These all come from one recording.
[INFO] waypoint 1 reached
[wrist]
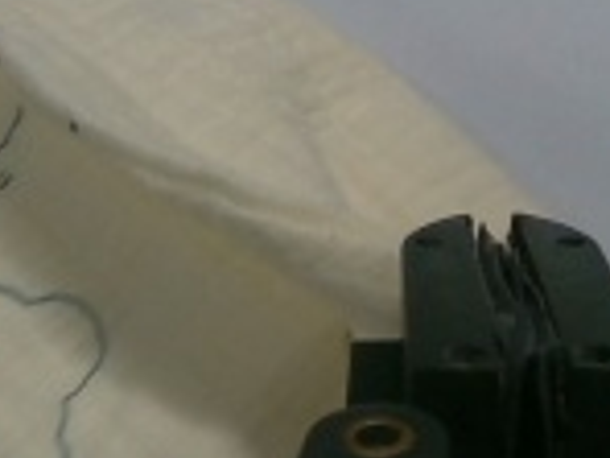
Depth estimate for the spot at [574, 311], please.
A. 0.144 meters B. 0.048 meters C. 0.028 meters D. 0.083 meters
D. 0.083 meters
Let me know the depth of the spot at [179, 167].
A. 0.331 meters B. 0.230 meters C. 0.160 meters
C. 0.160 meters
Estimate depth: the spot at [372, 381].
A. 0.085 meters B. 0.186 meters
A. 0.085 meters
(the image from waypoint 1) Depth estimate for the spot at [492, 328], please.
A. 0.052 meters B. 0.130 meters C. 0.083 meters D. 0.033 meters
C. 0.083 meters
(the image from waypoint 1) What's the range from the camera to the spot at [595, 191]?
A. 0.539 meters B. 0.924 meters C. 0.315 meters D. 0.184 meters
D. 0.184 meters
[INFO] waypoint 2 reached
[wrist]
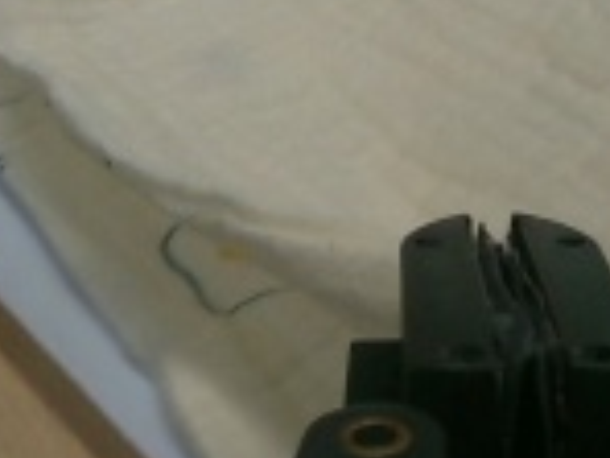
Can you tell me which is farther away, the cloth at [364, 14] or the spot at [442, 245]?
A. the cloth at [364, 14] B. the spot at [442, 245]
A. the cloth at [364, 14]
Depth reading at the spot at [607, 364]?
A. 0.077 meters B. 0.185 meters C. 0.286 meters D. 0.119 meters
A. 0.077 meters
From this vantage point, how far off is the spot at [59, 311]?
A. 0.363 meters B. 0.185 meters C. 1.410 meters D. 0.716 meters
B. 0.185 meters
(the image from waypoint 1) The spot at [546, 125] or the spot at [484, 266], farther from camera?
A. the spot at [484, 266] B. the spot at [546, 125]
B. the spot at [546, 125]
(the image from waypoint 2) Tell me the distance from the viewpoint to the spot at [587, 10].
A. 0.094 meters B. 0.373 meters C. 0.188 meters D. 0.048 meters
C. 0.188 meters
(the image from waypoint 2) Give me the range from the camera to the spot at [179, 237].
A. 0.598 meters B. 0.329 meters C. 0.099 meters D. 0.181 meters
D. 0.181 meters
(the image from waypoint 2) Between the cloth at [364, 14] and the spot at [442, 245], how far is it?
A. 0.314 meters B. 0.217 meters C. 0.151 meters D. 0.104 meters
D. 0.104 meters
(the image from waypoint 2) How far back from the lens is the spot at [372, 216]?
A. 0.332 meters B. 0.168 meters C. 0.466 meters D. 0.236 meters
B. 0.168 meters
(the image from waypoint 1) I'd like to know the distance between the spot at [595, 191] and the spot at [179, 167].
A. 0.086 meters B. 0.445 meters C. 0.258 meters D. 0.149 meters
A. 0.086 meters
